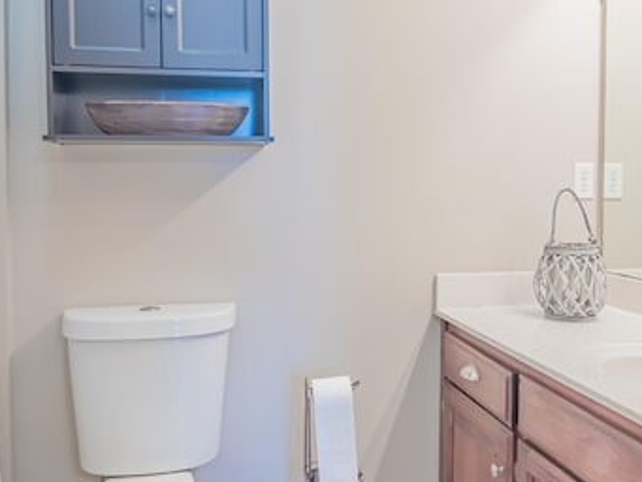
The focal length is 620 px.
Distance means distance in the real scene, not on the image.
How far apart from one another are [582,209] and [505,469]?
0.93 metres

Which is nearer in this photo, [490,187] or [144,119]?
[144,119]

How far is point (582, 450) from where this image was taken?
4.20 feet

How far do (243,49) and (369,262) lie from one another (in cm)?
74

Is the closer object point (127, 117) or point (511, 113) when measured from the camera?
point (127, 117)

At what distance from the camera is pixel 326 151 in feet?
6.19

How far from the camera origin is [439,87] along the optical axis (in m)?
1.94

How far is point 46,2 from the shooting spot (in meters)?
1.56

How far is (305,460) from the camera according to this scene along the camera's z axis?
1.96 meters

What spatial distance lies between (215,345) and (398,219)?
0.67 metres

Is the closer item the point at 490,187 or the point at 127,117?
the point at 127,117

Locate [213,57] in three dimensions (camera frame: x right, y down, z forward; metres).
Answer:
(-0.28, -0.49, 1.64)

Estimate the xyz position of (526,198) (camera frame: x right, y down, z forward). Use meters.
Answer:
(0.67, -0.14, 2.03)

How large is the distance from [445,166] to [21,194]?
1244 mm

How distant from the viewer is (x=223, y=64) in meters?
1.65

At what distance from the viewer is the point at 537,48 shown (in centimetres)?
198

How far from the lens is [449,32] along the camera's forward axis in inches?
75.8

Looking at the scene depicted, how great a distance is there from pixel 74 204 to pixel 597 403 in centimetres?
141

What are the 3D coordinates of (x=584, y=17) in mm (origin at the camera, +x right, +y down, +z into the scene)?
(872, -738, 2004)

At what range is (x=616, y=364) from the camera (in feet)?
4.75

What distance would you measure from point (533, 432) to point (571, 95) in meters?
1.13
